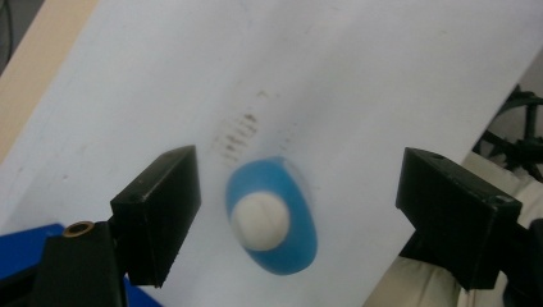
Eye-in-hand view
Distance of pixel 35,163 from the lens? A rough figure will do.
38 centimeters.
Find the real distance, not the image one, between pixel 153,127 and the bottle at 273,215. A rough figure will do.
27 centimeters.
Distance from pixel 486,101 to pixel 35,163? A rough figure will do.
58 centimeters.
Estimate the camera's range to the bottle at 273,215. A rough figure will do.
15 centimeters.
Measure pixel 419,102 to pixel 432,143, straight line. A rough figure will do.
5 centimeters.
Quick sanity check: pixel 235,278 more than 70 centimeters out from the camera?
No.
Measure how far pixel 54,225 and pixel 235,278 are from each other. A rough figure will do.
25 centimeters.
